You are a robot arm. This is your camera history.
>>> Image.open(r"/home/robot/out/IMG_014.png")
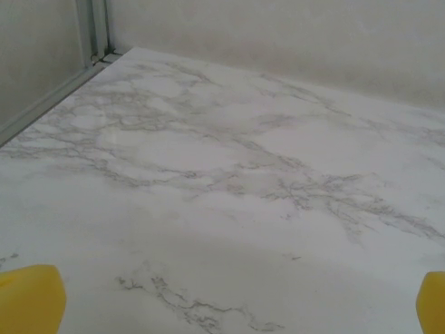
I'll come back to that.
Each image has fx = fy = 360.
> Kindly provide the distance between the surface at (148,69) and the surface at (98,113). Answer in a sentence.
The distance is about 4 inches.
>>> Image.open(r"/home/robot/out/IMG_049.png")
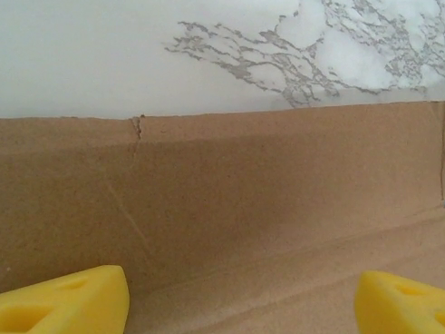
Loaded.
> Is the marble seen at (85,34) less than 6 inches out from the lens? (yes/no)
yes
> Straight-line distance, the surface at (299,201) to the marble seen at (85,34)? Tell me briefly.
About 3 inches apart.
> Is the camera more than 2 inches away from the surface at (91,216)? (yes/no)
yes
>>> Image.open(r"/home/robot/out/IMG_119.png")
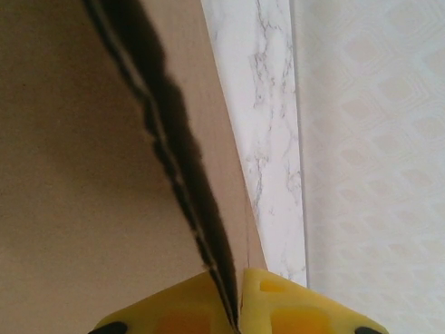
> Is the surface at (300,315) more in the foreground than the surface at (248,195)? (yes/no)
yes
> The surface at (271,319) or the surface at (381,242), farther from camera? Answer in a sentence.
The surface at (381,242), it's more distant.
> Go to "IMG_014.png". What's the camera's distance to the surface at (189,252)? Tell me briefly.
9 inches or so.
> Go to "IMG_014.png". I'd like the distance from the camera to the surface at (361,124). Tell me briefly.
About 15 inches from the camera.
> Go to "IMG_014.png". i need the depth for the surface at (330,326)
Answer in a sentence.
The surface at (330,326) sits about 8 inches away.
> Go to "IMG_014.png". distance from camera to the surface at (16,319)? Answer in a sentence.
It's about 3 inches away.
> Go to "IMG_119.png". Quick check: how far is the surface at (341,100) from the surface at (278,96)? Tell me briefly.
Looks like 3 inches.
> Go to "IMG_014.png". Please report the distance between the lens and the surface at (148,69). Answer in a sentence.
The surface at (148,69) sits about 17 inches away.
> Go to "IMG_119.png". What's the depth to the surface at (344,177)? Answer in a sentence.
I'd estimate 17 inches.
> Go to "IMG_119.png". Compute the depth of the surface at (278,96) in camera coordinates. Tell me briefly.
13 inches or so.
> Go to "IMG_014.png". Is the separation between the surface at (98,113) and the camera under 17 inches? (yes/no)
yes
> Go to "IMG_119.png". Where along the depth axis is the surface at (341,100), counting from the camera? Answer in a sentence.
I'd estimate 14 inches.
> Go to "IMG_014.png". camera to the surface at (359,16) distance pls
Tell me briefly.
Close to 16 inches.
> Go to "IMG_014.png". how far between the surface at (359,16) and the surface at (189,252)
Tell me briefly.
Close to 14 inches.
